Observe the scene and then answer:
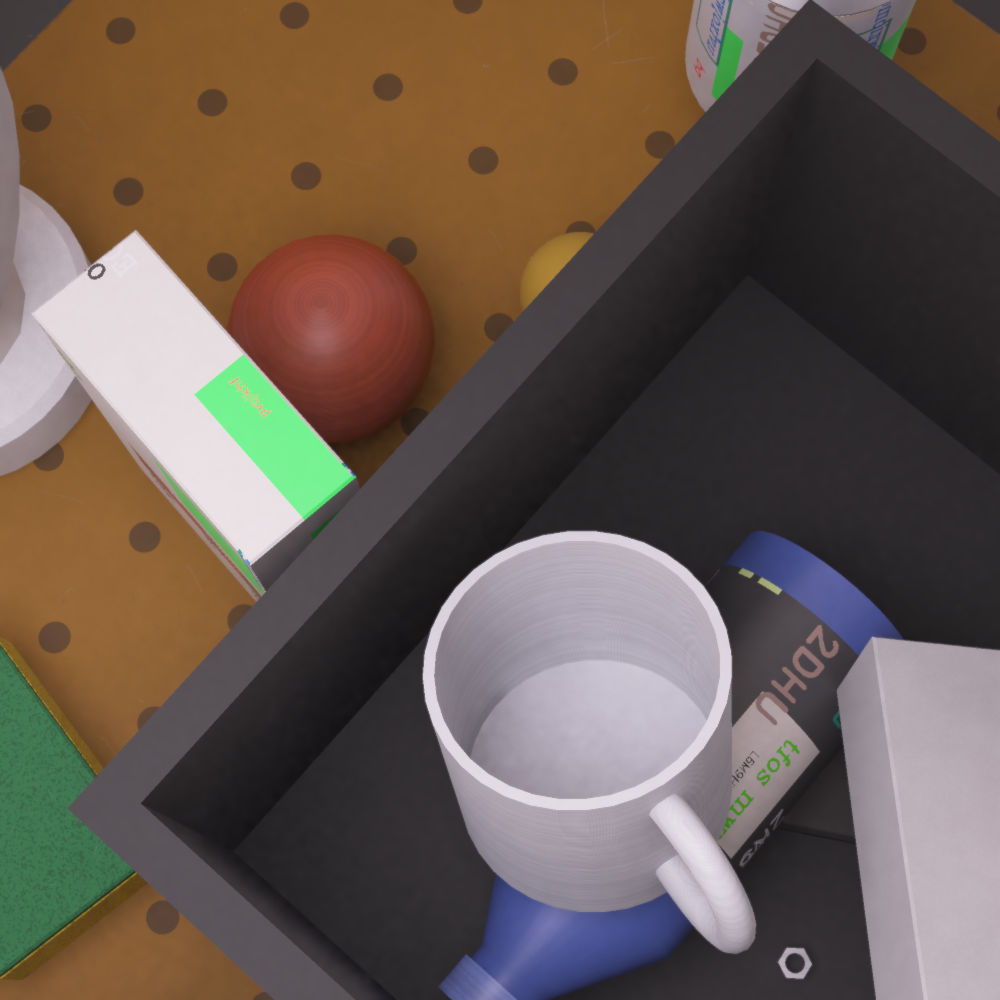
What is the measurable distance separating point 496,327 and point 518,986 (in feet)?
0.784

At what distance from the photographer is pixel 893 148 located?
1.803 feet

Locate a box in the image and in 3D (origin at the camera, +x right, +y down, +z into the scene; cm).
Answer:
[197,413], at (-8.2, -2.3, 52.2)

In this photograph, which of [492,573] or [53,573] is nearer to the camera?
[492,573]

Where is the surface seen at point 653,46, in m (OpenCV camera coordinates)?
(0.058, -0.171, 0.728)

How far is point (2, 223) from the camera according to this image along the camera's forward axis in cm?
58.8

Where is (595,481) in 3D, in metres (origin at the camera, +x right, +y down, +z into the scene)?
(0.034, -0.007, 0.683)

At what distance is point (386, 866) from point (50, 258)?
23.9cm

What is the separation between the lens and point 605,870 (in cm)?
53.0

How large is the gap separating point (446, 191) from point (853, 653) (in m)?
0.238

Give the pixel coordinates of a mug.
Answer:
(592, 717)

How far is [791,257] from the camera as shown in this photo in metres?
0.661

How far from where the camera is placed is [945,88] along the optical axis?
723 mm

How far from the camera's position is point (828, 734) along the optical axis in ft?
1.963

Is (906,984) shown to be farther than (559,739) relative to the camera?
No

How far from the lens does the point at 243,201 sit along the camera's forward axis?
713 millimetres

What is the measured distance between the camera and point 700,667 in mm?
556

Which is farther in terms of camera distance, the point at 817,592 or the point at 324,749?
the point at 324,749

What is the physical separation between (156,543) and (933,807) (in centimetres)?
29.0
